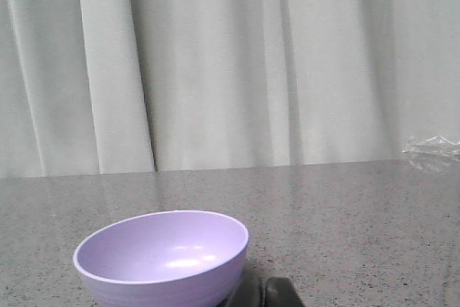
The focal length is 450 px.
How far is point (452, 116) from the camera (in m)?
0.786
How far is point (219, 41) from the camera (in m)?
0.737
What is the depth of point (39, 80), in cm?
73.2
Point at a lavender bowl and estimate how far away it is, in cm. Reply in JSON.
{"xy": [160, 268], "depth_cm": 40.1}
